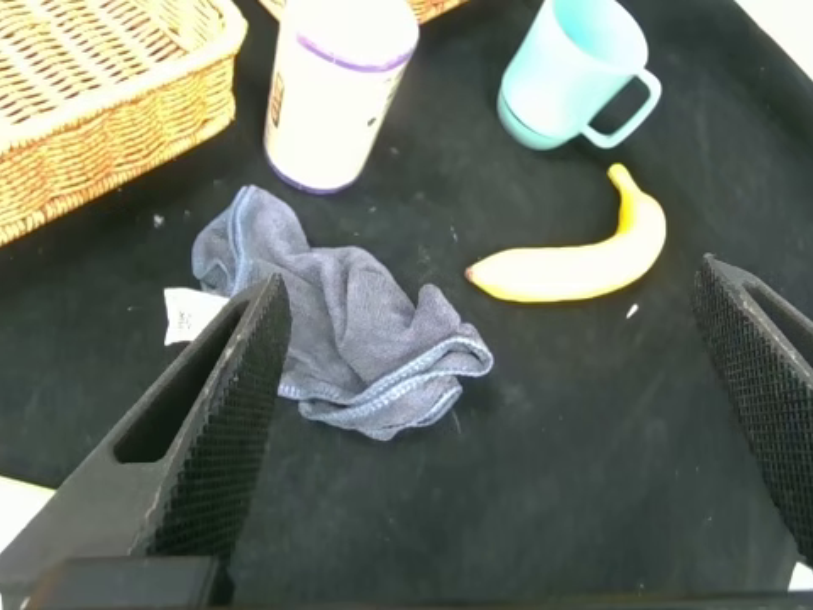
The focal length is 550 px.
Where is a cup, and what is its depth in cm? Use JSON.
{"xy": [576, 66], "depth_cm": 34.9}
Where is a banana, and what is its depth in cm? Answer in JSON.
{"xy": [527, 273], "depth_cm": 34.7}
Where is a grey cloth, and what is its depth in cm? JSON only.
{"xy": [383, 349], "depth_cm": 25.7}
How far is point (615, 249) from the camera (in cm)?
37.8
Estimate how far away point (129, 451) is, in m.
0.078
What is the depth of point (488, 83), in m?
0.439
